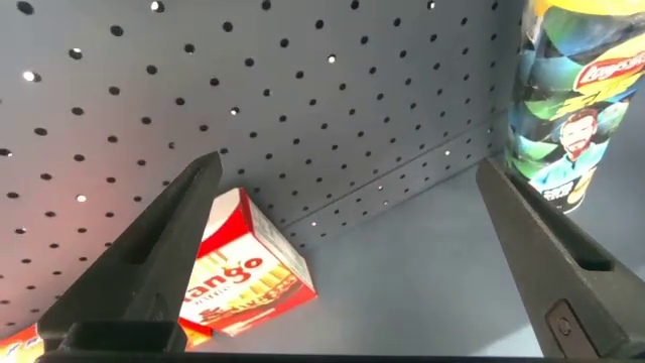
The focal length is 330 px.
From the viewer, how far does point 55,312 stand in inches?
2.64

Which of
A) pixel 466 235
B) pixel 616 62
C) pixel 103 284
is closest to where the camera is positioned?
pixel 103 284

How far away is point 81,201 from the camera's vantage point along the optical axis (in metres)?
0.23

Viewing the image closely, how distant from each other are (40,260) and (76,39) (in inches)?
7.08

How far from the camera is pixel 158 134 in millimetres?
215

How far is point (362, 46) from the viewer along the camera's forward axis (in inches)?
8.84

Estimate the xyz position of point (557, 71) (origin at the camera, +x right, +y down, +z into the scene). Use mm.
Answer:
(136, -66, 190)

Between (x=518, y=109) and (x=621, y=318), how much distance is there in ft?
0.63

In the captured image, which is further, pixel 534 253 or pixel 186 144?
pixel 186 144

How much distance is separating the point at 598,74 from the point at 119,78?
27.6 cm

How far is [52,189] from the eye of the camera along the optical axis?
21.4 centimetres

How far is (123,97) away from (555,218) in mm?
217

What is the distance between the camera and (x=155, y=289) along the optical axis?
0.08 m

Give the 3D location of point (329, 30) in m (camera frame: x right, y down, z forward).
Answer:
(0.004, -0.098, 0.209)

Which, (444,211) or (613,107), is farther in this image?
(444,211)

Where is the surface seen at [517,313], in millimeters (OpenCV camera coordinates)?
(157, 103, 264)

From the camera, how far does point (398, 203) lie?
1.170ft

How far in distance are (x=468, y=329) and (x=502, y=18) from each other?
245mm

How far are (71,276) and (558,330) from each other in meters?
0.33

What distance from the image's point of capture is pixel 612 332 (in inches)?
2.69

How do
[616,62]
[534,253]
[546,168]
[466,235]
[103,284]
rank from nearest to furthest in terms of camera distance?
[103,284] → [534,253] → [616,62] → [546,168] → [466,235]

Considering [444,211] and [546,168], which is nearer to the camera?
[546,168]

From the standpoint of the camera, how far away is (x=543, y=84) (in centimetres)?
19.9
